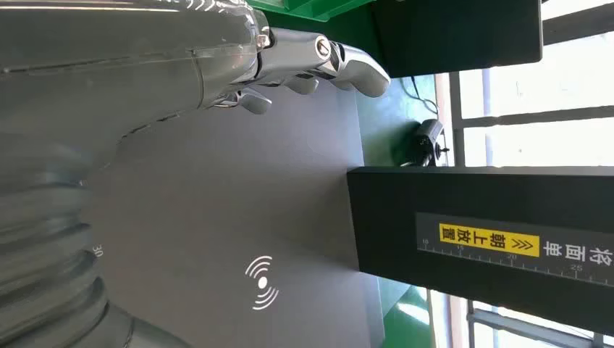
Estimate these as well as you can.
* **the spot at pixel (101, 253) depth from viewpoint (centimetres):** 17
